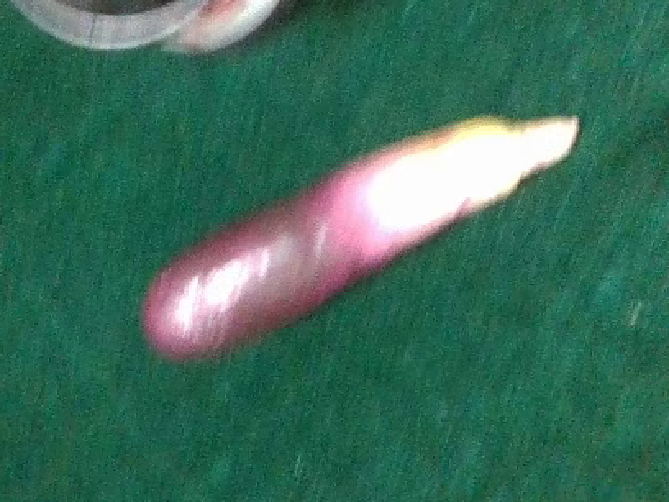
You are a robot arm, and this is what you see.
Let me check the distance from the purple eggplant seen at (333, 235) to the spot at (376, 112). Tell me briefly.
0.057m or so.

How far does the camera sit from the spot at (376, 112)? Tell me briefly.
Looks like 0.378m.

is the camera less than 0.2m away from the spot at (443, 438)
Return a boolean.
False

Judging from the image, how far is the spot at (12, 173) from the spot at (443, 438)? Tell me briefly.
Straight line: 0.206m.

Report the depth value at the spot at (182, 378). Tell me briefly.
0.408m or so.

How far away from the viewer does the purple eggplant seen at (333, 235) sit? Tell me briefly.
I'd say 0.352m.

